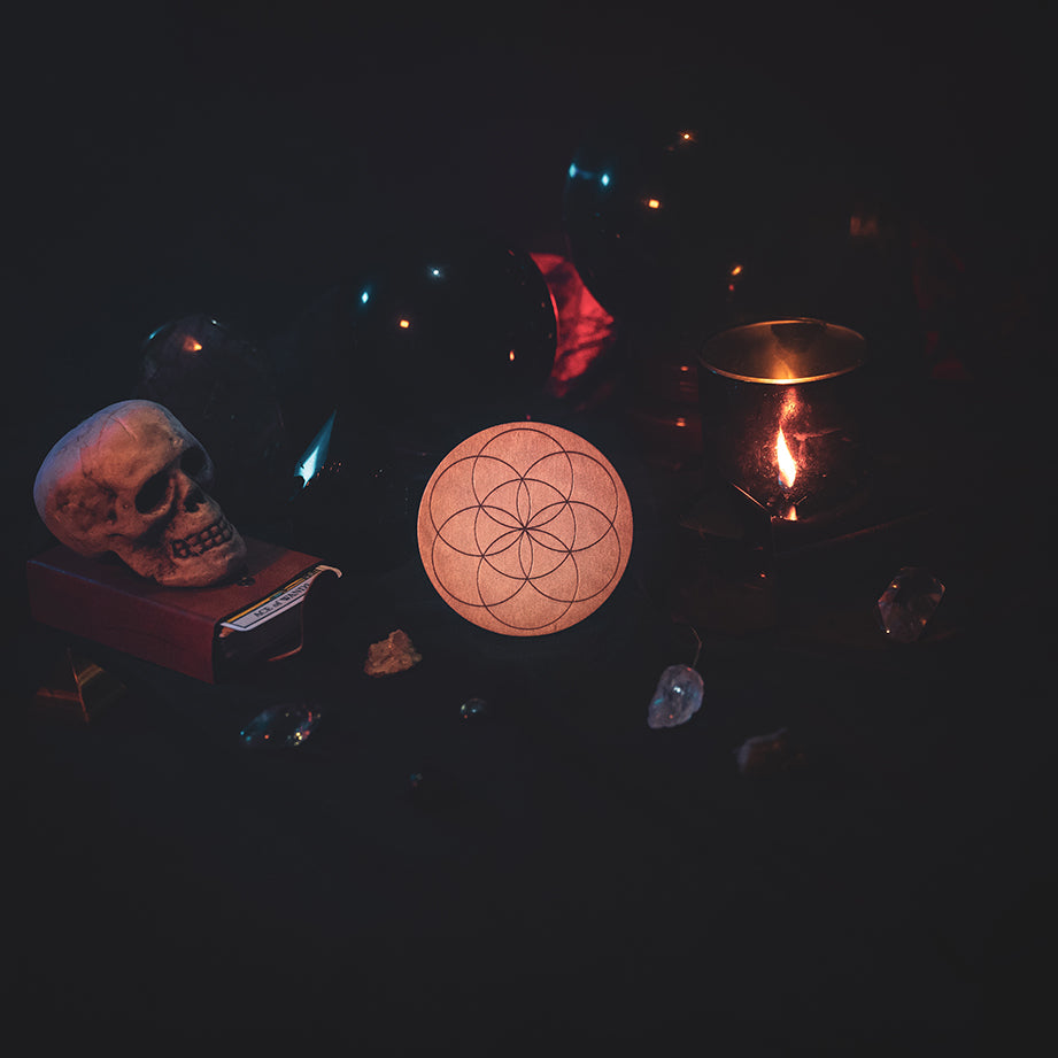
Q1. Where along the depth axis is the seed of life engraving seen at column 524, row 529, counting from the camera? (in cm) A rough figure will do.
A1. 55 centimeters

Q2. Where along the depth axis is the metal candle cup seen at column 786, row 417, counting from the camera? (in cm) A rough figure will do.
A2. 59 centimeters

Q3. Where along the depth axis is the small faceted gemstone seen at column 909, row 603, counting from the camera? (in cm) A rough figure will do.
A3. 57 centimeters

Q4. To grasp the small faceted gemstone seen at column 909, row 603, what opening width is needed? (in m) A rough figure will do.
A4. 0.02 meters

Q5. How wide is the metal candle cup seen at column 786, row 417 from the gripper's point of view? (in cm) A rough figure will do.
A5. 7 centimeters

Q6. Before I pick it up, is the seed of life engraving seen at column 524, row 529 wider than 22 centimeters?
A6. Nope

